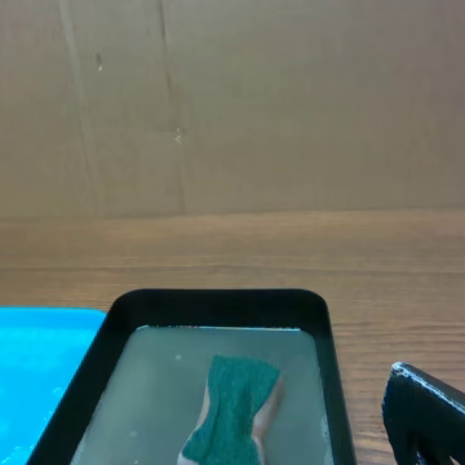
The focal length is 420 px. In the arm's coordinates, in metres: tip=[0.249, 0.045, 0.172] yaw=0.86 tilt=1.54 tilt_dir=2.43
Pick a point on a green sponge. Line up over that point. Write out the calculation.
Green sponge: at (231, 407)
Going straight down, the gripper lands: below the picture
Error right in the picture ~ 0.014 m
Error up in the picture ~ 0.131 m
Picture right, in the arm's axes = (cos(yaw), sin(yaw)) = (cos(0.86), sin(0.86)) = (0.652, 0.758)
Picture up, in the arm's axes = (-sin(yaw), cos(yaw)) = (-0.758, 0.652)
Move = error right * picture right + error up * picture up = 0.014 * (0.652, 0.758) + 0.131 * (-0.758, 0.652) = (-0.090, 0.096) m
New position = tip + move = (0.249, 0.045) + (-0.090, 0.096) = (0.159, 0.141) m
Length of the move = sqrt((-0.090)**2 + 0.096**2) = 0.132 m
Lined up already (within 0.02 m)? 0.132 >= 0.02, so no
